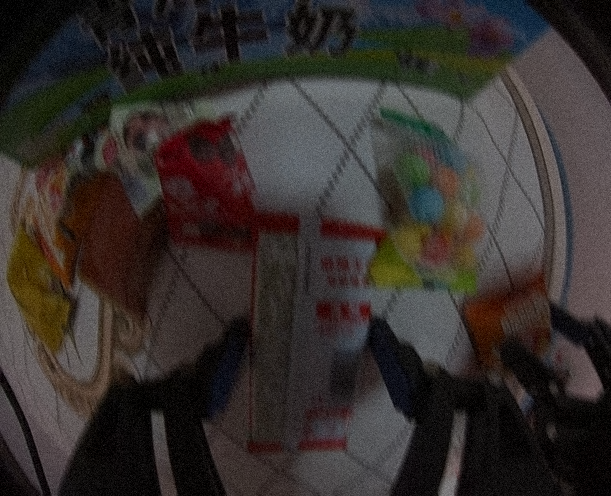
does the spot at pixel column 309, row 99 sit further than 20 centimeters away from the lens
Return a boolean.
false

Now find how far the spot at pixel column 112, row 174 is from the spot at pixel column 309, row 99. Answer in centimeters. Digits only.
11.2

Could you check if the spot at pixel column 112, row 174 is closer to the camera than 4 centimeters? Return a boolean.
false

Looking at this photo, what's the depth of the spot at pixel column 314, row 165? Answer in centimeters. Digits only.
10.1

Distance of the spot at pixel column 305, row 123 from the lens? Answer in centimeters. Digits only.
10.1

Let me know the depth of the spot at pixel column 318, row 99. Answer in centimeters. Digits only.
10.1

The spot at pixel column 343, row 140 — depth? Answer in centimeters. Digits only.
10.2

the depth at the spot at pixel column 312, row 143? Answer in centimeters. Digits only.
10.1

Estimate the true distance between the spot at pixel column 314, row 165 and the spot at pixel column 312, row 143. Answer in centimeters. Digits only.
1.2

